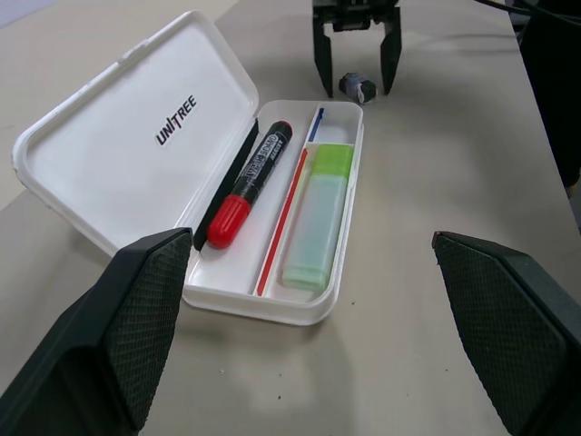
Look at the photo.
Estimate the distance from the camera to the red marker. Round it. Around 23 cm.
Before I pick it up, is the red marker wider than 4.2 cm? Nope
